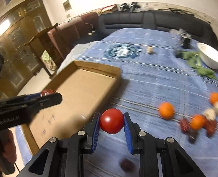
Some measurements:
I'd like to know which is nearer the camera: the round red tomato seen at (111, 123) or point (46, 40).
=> the round red tomato seen at (111, 123)
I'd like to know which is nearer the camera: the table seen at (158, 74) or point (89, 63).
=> the table seen at (158, 74)
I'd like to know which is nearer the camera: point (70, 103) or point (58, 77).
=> point (70, 103)
